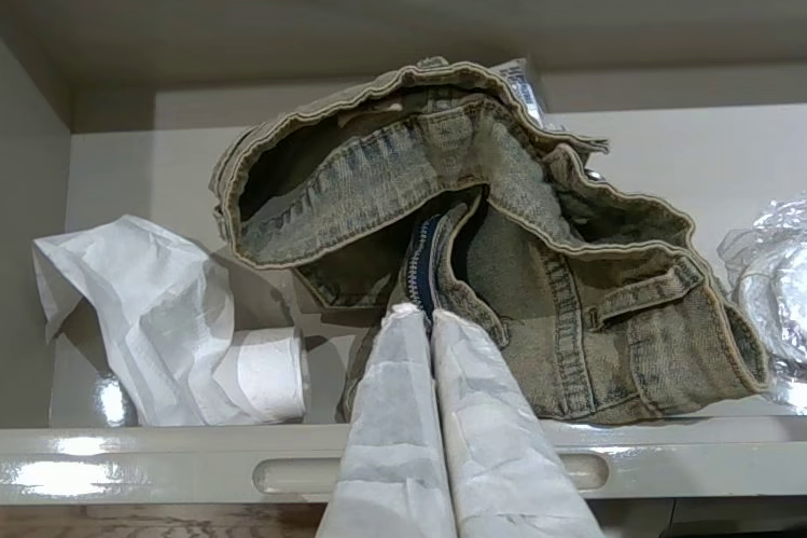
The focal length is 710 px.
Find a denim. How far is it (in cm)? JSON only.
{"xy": [536, 287], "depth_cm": 29.8}
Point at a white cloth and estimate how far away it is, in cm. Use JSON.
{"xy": [158, 319], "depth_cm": 39.6}
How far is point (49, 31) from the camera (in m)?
0.447
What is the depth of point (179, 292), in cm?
40.6
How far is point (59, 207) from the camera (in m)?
0.496
